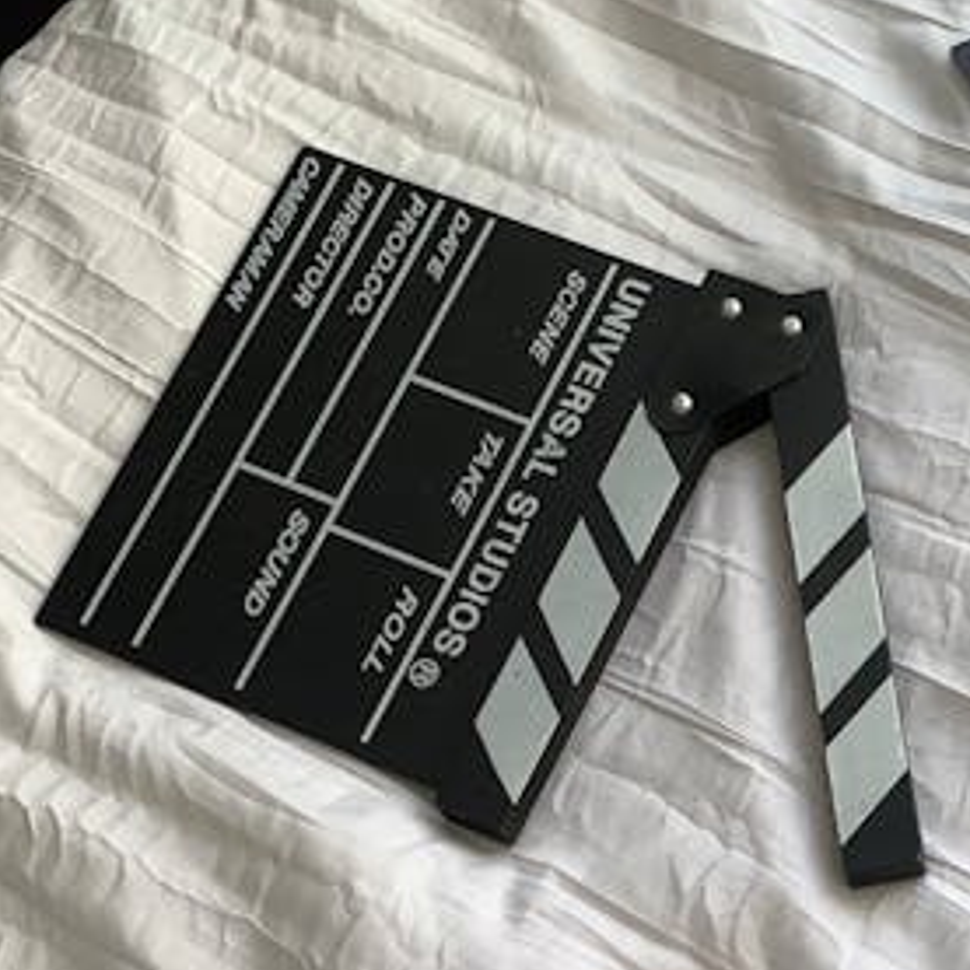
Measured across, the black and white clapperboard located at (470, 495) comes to 8 in.
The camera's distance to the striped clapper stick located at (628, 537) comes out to 43 in.
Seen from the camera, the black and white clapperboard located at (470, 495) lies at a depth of 44 in.
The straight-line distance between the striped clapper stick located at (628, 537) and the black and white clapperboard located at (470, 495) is 2 in.
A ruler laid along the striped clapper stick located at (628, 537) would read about 7 in.
